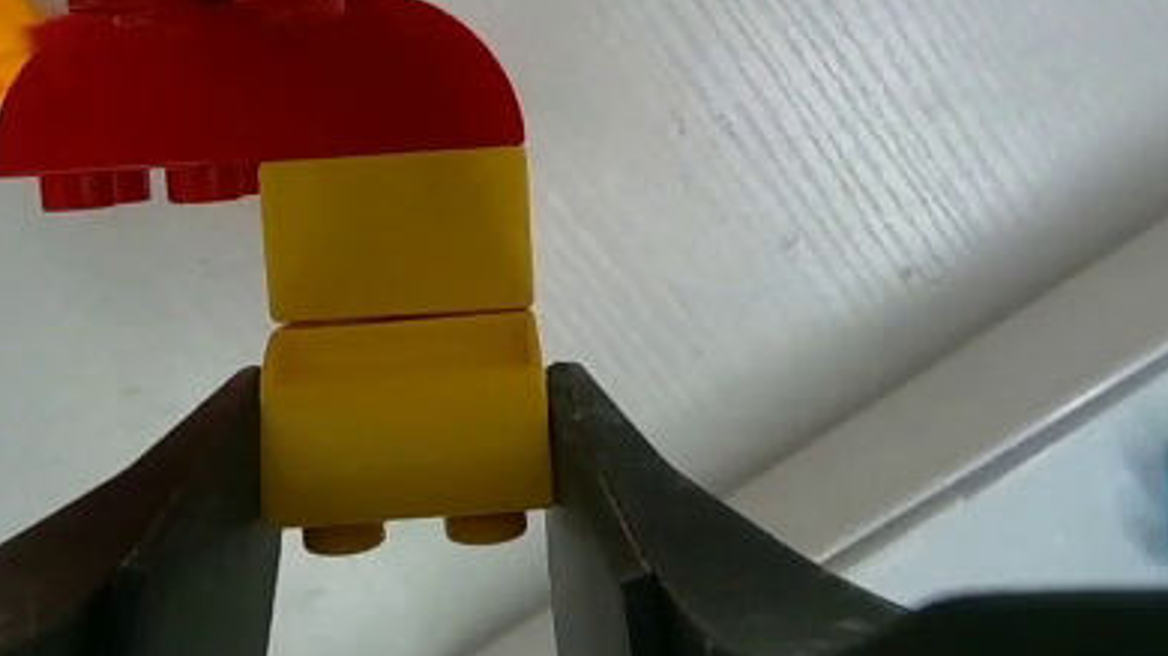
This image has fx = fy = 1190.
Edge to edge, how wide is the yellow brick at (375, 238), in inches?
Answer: around 0.7 inches
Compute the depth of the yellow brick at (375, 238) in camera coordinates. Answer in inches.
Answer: around 5.4 inches
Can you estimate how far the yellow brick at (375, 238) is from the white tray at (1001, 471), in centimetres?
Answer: around 13.4 centimetres
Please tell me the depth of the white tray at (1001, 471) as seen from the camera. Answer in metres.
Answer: around 0.208 metres
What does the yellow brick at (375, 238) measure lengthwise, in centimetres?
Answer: around 3.1 centimetres
